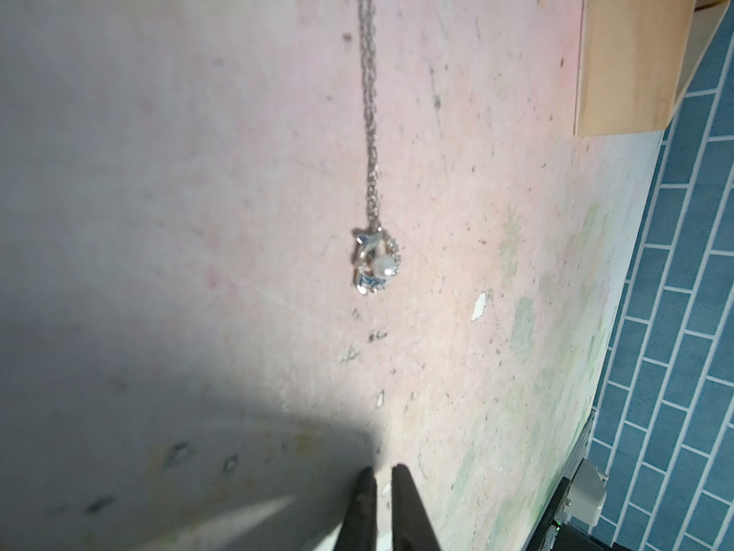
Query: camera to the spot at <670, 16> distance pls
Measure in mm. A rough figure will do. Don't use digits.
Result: one hundred twenty-two millimetres
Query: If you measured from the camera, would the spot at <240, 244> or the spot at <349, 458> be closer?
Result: the spot at <240, 244>
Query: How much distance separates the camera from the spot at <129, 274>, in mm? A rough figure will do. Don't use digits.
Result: forty-seven millimetres
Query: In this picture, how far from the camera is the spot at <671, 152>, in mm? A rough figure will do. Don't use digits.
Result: four hundred eighty millimetres
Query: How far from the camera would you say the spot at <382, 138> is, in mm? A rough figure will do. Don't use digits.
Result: seventy-five millimetres
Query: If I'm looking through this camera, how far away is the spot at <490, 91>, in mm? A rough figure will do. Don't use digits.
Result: one hundred three millimetres
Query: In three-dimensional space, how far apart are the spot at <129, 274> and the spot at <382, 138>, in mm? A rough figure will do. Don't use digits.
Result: fifty-six millimetres
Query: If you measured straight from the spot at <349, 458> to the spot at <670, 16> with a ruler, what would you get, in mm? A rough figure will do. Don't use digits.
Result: one hundred ninety-five millimetres
